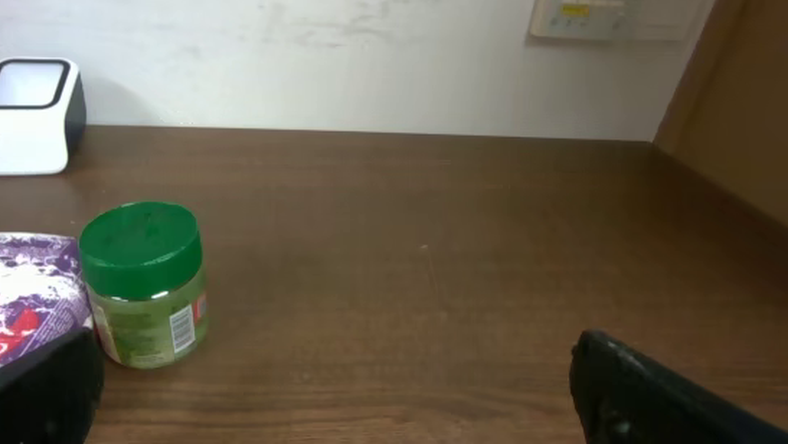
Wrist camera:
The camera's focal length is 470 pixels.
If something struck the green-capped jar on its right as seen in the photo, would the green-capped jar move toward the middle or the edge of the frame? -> the edge
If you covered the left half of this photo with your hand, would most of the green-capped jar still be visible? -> no
